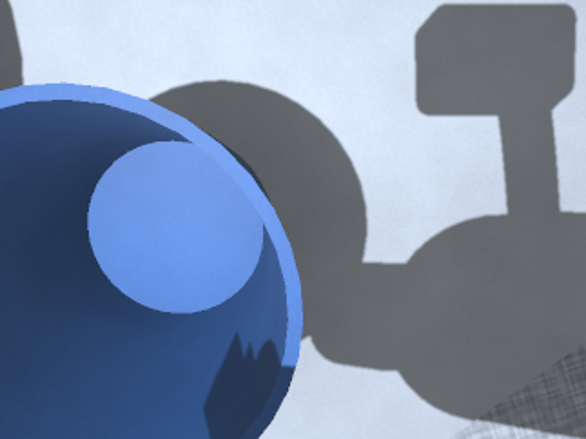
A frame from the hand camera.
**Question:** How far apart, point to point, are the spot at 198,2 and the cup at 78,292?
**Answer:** 9.6 centimetres.

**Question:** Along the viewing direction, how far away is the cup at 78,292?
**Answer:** 19.4 centimetres.

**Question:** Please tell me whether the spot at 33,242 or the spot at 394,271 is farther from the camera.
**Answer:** The spot at 394,271.

